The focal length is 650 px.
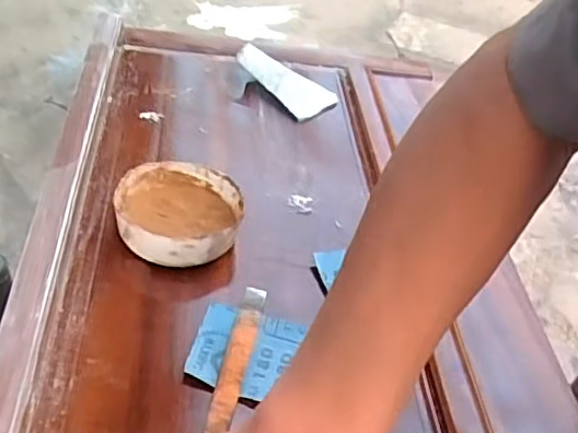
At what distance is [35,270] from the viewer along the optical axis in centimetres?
49.0

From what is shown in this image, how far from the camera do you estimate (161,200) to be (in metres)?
0.569

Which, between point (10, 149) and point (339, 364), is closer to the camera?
point (339, 364)

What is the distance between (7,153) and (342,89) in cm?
184.0

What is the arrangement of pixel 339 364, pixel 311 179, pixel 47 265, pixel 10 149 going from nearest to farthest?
pixel 339 364 < pixel 47 265 < pixel 311 179 < pixel 10 149

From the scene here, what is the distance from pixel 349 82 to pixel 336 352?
1.759 feet

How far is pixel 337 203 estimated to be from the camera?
61.4 cm

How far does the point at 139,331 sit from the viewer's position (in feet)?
1.571

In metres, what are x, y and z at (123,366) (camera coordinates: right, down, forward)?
(-0.113, 0.102, 0.453)

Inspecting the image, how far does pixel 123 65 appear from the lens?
0.764 meters

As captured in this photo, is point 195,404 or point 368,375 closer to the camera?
point 368,375

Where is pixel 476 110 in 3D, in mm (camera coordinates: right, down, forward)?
(100, -57, 344)

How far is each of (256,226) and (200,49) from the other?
1.127 ft

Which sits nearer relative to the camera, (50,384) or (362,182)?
(50,384)

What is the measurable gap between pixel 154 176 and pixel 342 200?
6.92 inches

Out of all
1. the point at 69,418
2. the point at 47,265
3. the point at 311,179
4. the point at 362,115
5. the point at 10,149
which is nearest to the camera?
the point at 69,418

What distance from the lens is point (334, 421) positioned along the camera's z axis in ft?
1.014

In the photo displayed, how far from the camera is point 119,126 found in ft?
2.201

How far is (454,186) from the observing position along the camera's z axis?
12.97 inches

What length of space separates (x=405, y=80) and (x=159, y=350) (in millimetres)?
511

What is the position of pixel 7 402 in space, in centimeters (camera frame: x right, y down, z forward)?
(-17.2, 11.3, 40.8)

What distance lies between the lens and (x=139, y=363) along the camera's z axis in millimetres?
461

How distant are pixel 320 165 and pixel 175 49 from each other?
28.3 centimetres
